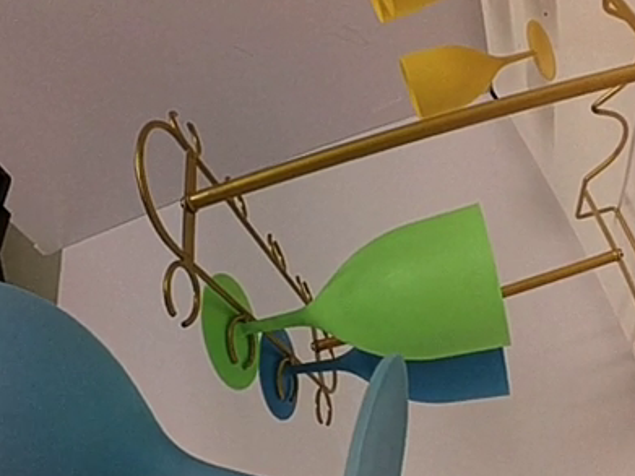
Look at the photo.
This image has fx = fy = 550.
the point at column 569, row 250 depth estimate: 72.8 centimetres
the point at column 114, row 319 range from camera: 95.2 centimetres
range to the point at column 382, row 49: 86.0 centimetres
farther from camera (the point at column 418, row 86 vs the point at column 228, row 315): the point at column 418, row 86
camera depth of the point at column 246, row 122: 94.5 centimetres
